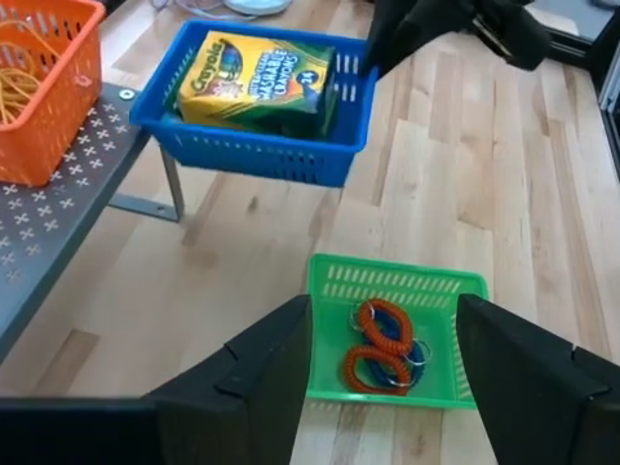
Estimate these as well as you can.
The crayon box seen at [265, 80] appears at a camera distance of 293 mm.
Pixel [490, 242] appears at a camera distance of 445 mm.
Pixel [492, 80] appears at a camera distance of 623 mm.
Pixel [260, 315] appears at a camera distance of 366 mm.
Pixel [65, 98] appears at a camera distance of 246 mm.
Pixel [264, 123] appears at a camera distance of 289 mm.
